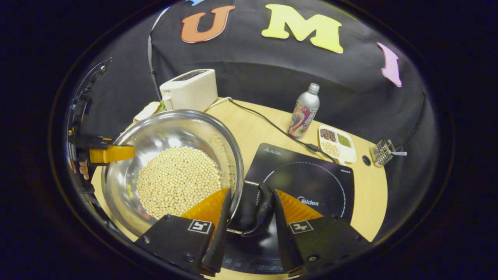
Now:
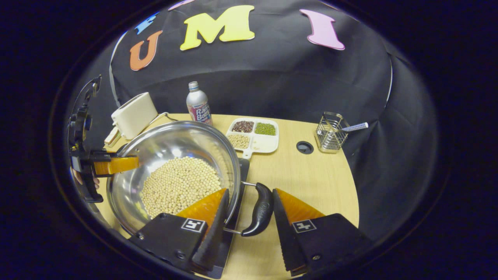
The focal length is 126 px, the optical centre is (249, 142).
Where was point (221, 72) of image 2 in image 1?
[306, 74]
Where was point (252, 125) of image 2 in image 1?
[334, 135]
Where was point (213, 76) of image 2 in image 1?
[295, 74]
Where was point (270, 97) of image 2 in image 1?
[339, 109]
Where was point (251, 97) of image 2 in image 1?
[324, 104]
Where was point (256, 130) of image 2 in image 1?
[339, 140]
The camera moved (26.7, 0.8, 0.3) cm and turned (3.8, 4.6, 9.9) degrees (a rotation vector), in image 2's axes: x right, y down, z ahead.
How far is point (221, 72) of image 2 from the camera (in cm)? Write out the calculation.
Match in image 1: (306, 74)
Lens distortion: too large to triangulate
Estimated depth ≈ 45.1 cm
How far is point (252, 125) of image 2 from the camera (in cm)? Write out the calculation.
Match in image 1: (334, 135)
Lens distortion: too large to triangulate
Estimated depth ≈ 41.1 cm
